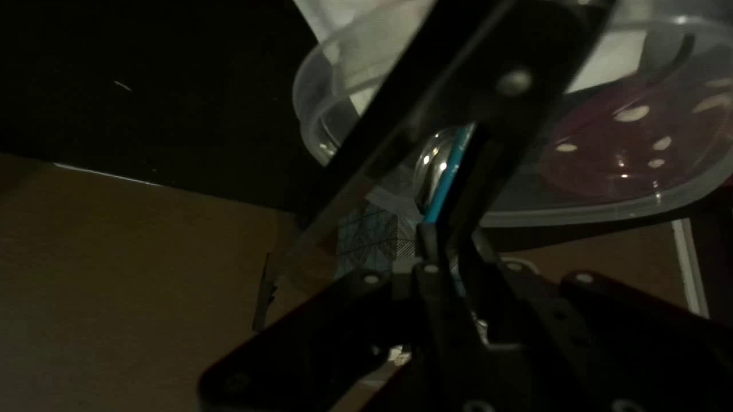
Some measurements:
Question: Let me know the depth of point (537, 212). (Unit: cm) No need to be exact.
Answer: 22 centimetres.

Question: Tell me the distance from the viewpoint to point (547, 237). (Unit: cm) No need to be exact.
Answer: 59 centimetres.

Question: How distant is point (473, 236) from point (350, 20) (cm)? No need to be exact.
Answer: 14 centimetres.

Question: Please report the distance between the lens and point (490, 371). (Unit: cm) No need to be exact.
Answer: 8 centimetres.

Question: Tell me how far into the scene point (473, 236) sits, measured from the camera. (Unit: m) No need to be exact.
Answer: 0.15 metres.

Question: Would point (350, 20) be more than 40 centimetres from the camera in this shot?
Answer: No.

